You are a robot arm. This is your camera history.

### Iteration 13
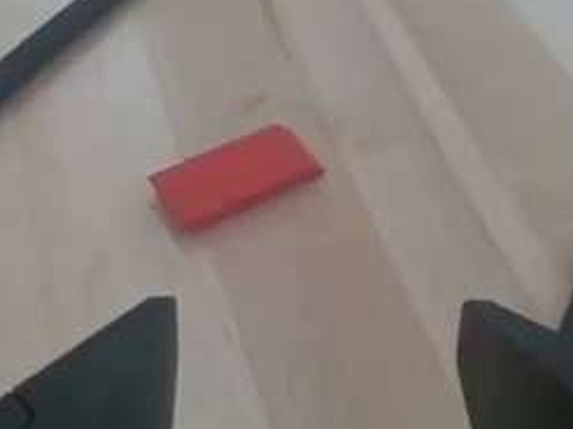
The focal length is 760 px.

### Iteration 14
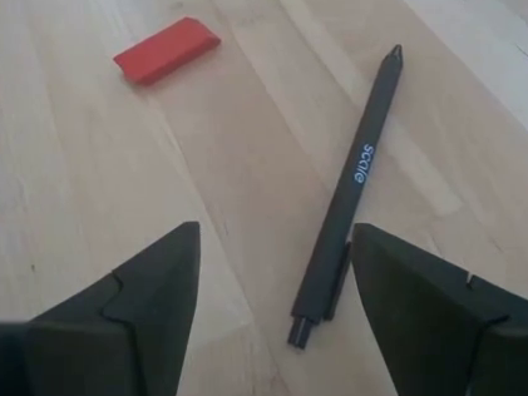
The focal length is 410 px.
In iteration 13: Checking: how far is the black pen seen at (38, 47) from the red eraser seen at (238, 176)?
roughly 84 millimeters

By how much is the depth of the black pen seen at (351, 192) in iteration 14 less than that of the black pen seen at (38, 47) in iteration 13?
92 millimeters

